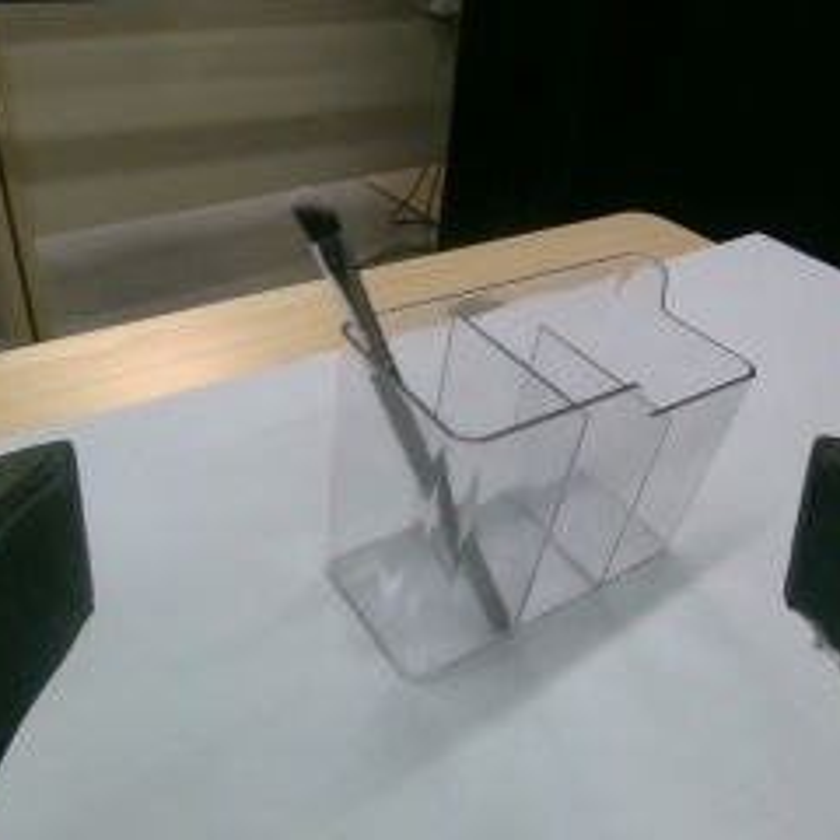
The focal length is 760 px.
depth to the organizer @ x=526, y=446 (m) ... 0.191
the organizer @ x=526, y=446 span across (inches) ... 5.6
